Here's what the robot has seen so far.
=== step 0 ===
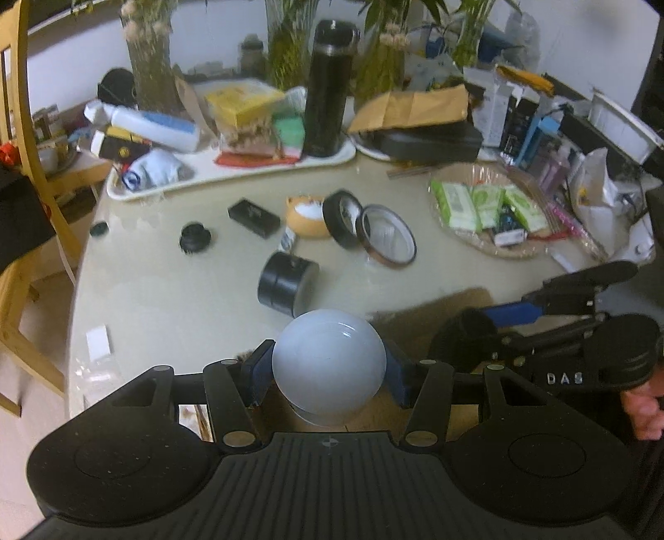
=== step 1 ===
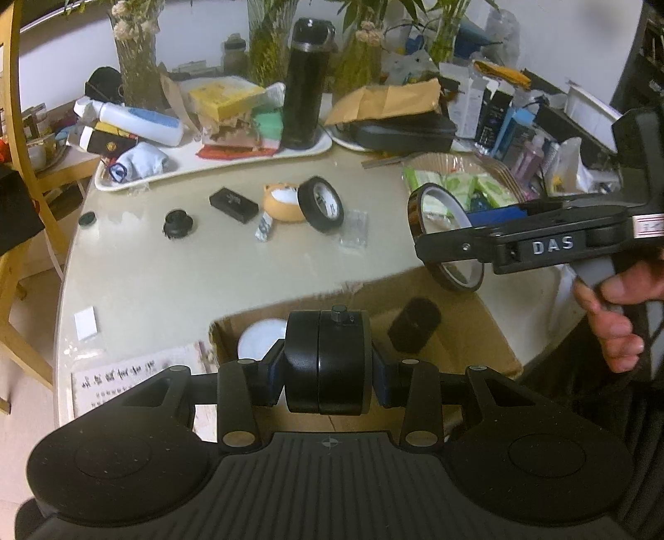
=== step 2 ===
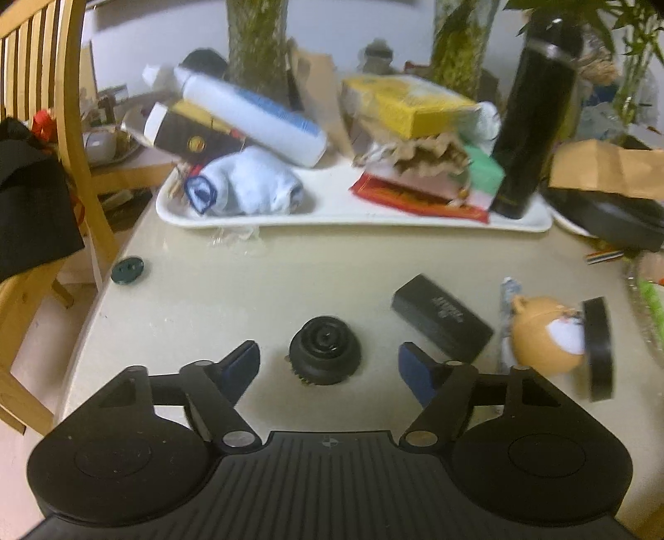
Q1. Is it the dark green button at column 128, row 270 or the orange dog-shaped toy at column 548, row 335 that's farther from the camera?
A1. The dark green button

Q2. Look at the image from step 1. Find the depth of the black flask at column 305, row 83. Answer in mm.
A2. 422 millimeters

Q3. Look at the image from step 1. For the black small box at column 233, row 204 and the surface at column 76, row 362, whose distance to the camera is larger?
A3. The black small box at column 233, row 204

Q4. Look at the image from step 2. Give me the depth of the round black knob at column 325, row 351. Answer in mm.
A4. 157 millimeters

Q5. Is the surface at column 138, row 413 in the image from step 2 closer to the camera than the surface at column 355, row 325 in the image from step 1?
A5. Yes

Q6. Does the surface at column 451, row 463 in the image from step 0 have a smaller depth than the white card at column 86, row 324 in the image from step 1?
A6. Yes

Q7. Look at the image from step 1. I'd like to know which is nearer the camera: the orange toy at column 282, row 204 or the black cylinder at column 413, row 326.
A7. The black cylinder

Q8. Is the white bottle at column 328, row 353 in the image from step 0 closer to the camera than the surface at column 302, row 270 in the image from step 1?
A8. Yes

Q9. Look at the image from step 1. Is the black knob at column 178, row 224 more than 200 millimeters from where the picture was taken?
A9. Yes

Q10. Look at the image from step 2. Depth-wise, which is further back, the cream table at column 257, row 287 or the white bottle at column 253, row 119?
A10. The white bottle

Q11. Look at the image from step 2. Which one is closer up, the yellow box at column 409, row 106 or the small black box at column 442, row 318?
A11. The small black box

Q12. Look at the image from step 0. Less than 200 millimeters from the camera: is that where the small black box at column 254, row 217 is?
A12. No

